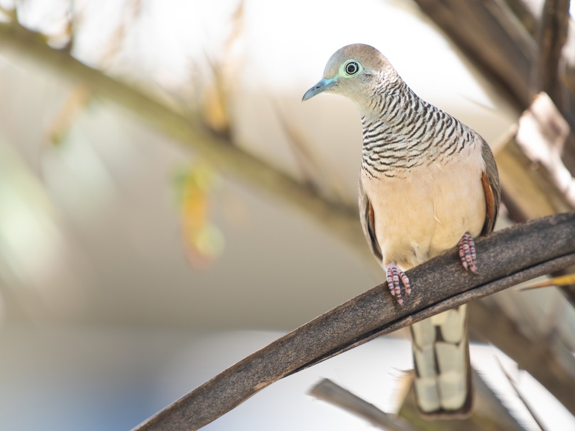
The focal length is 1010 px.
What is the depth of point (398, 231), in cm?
53.9
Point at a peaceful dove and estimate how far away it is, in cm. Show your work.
Pixel: (418, 205)
Edge pixels: (371, 46), (466, 413)
Size in the image = sqrt((466 - 371)^2 + (413 - 46)^2) = 379 px
Physical size ≈ 19.4 cm
Distance = focal length * physical size / size in the image = 1010 * 19.4 / 379 = 51.7 cm
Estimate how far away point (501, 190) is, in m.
0.552
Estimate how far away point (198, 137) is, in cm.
62.3
